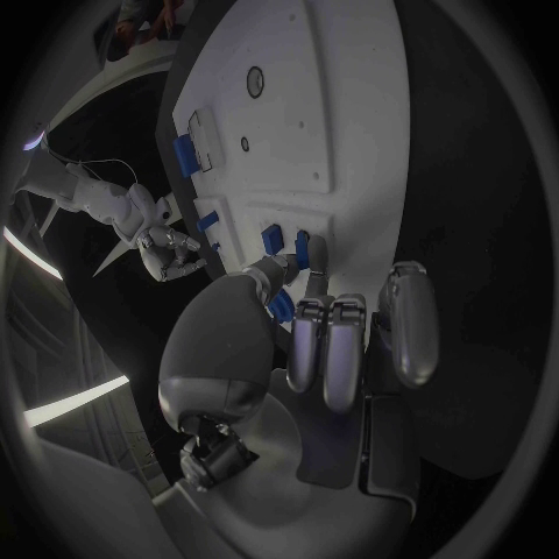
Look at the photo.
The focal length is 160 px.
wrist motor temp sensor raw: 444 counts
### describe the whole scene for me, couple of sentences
A fisheye view shows a metallic grey robot hand reaching over a pale board or table, with a blue piece at its fingertips. More blue pieces sit along the board, and a second robot arm and hand hang to the left. The surroundings are dark, with bright light strips at the lower left and part of a person at the top left.

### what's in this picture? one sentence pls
A wrist-camera view of a grey robotic hand holding a small blue piece over a white board, with other blue pieces around and another robot hand off to the left.

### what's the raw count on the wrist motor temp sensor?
The wrist motor temp sensor reads 444 counts.

### how far apart the point at (294, 206) and the short blue peg seen at (301, 246)
Use a full sentence.
Going straight from the point at (294, 206) to the short blue peg seen at (301, 246) covers 1.3 inches.

### I need the actual distance from the point at (257, 111) to the point at (151, 171), not the on-screen one. Use a full sentence.
A string stretched from the point at (257, 111) to the point at (151, 171) would measure 63.4 inches.

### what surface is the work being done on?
A white board or tabletop

### What's the camera's distance to the point at (157, 346)? Use a full sentence.
The distance from the camera to the point at (157, 346) is 42.6 inches.

